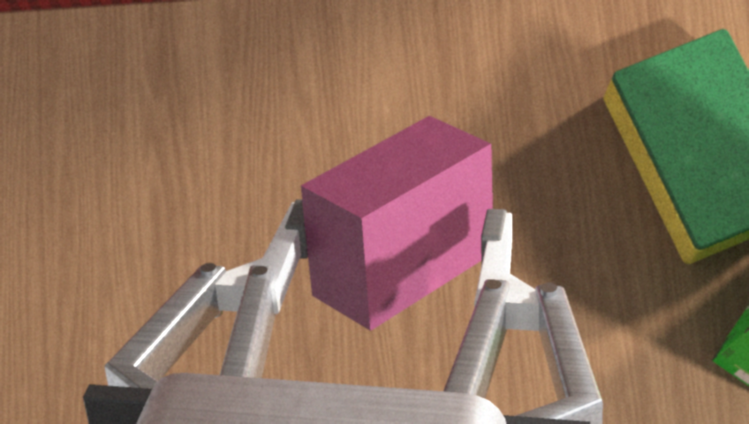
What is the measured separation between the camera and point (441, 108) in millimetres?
818

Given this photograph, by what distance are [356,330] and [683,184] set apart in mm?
181

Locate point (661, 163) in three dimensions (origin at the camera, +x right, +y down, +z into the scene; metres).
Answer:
(0.144, -0.024, 0.773)

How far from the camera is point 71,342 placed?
782 millimetres

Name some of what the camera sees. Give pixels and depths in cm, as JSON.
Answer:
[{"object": "block", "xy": [397, 220], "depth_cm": 43.8}]

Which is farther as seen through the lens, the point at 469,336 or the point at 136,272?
the point at 136,272

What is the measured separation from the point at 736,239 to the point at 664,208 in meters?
0.039

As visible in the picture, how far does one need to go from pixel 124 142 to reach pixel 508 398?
0.794 ft

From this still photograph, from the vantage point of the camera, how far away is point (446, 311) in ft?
2.583

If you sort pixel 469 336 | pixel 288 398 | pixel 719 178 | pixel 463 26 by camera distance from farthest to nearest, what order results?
pixel 463 26 → pixel 719 178 → pixel 469 336 → pixel 288 398

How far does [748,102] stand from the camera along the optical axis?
0.782m

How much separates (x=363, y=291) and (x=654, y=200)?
1.275ft

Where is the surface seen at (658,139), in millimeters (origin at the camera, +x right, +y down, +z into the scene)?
(144, -37, 776)

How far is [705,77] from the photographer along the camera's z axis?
0.785 meters

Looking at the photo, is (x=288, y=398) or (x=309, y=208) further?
(x=309, y=208)

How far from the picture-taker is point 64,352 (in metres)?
0.781

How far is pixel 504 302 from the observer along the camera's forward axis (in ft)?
1.362

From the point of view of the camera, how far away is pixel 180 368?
30.66 inches
